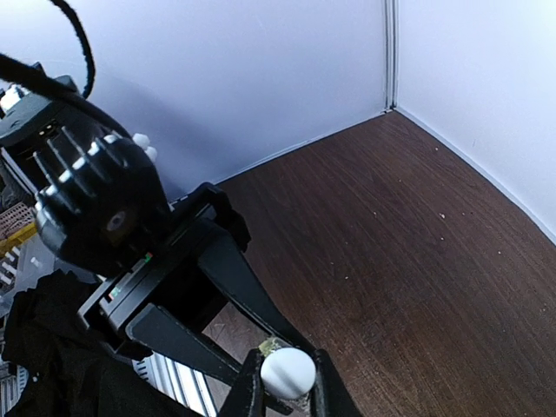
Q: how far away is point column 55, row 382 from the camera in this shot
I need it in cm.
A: Roughly 36.8cm
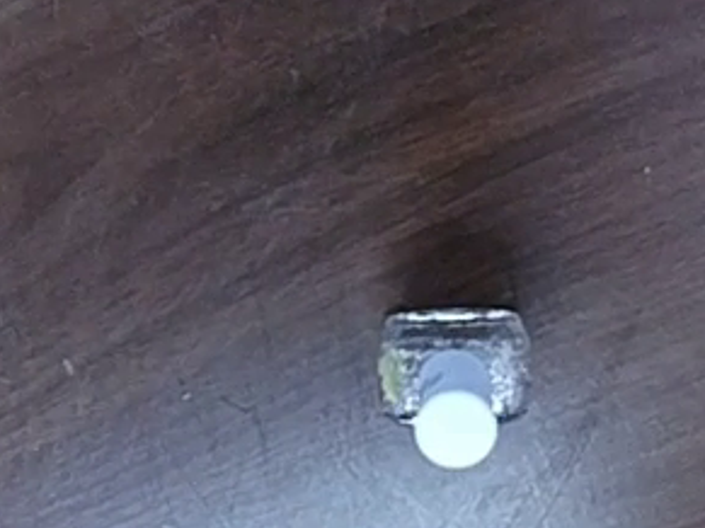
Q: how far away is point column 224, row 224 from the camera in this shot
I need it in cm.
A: Roughly 21.9cm
